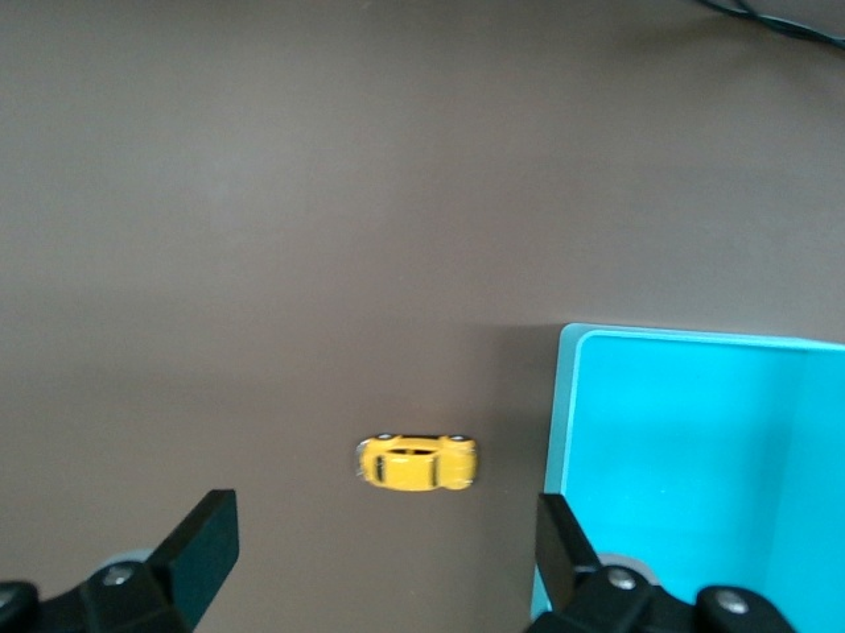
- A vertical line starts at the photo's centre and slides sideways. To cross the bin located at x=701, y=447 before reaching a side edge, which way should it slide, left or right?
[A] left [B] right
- [B]
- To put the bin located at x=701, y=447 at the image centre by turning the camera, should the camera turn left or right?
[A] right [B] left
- [A]
